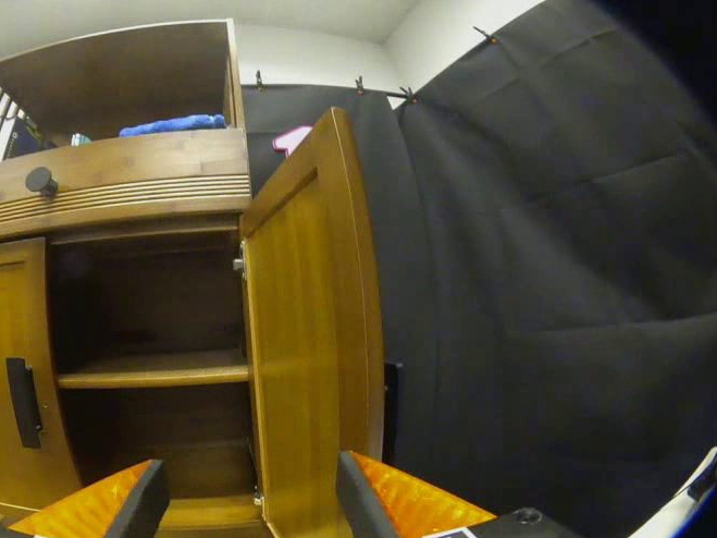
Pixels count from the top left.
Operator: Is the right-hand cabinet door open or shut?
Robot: It's swung open.
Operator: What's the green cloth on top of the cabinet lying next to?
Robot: The cloth up there is blue, not green, and it's lying near some items on the left of the open upper shelf.
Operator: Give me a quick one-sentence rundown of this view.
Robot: A gripper with orange-faced fingers is in front of a wooden cabinet with one compartment open and empty, next to a wall hung with black fabric.
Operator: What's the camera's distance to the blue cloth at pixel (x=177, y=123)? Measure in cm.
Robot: approximately 21.2 cm
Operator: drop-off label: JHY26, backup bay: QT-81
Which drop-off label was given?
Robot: JHY26
